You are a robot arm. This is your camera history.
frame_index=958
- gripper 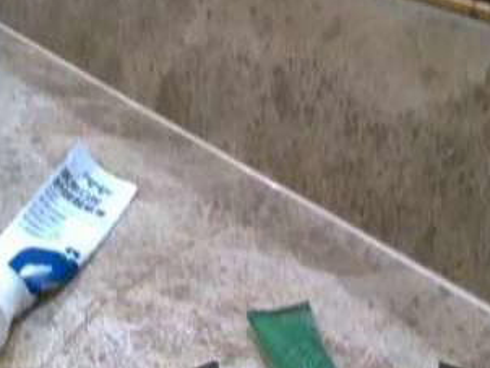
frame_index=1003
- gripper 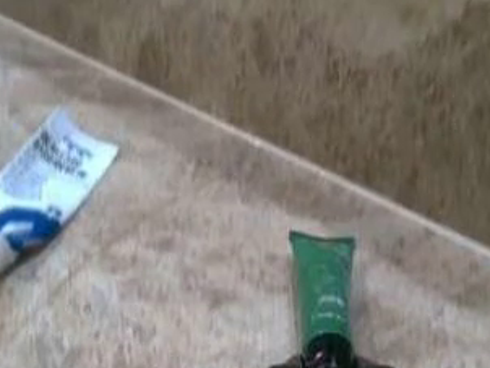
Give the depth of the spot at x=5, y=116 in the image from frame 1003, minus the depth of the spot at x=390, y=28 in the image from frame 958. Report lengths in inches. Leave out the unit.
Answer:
4.9
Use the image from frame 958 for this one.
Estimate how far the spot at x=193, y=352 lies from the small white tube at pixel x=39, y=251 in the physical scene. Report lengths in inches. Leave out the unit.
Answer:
4.1
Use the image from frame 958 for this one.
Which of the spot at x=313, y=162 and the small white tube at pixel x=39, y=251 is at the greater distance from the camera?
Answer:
spot at x=313, y=162
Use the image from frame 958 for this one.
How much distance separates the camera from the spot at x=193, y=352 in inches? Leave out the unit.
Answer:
11.0
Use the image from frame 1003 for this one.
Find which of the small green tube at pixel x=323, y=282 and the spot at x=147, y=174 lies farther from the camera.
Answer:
spot at x=147, y=174
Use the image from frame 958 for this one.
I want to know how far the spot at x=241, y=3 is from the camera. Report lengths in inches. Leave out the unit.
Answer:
15.5
